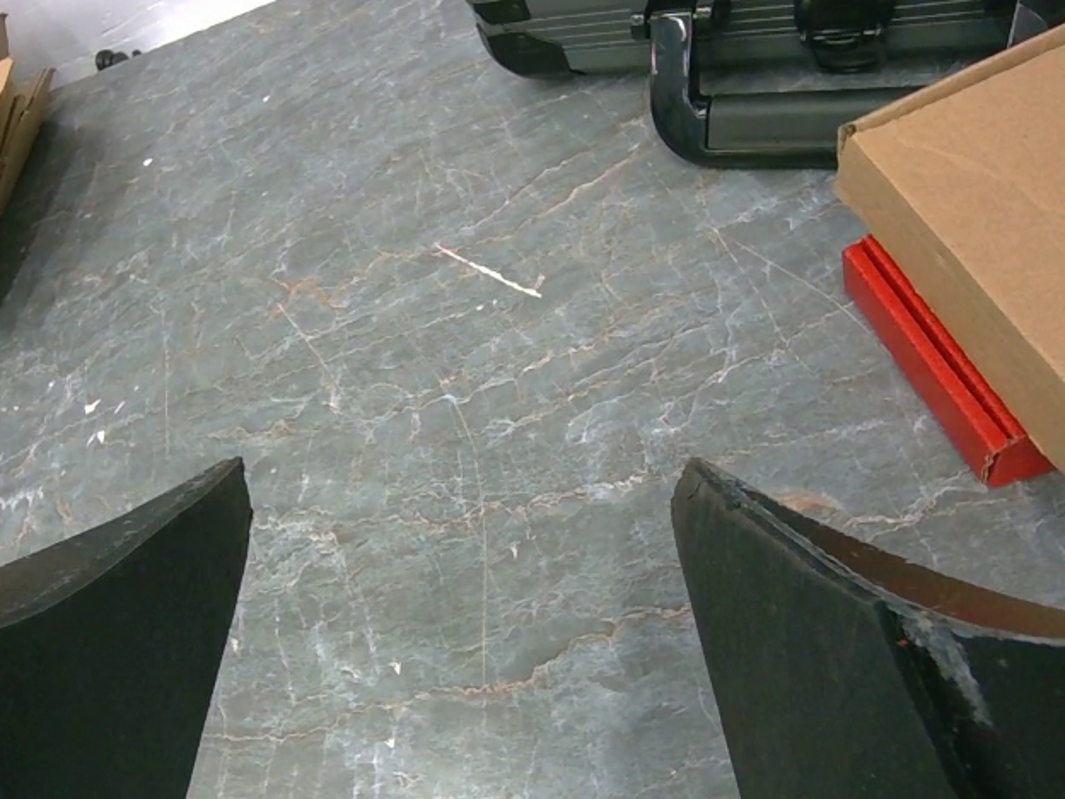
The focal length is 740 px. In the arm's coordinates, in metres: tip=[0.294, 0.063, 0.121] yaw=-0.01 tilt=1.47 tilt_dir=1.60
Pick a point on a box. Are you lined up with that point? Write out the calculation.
Box: pixel (1016, 176)
Spot straight below the gripper: (597, 621)
Error right in the image ≈ 0.138 m
Error up in the image ≈ 0.089 m
Image right, in the arm's axes = (cos(yaw), sin(yaw)) = (cos(-0.01), sin(-0.01)) = (1.000, -0.010)
Image up, in the arm's axes = (-sin(yaw), cos(yaw)) = (0.010, 1.000)
Move = error right × image right + error up × image up = 0.138 × (1.000, -0.010) + 0.089 × (0.010, 1.000) = (0.139, 0.088) m
Goal = tip + move = (0.294, 0.063) + (0.139, 0.088) = (0.433, 0.151) m
Length of the move = √(0.139² + 0.088²) = 0.165 m
Lined up (within 0.02 m)? 0.165 ≥ 0.02, so no
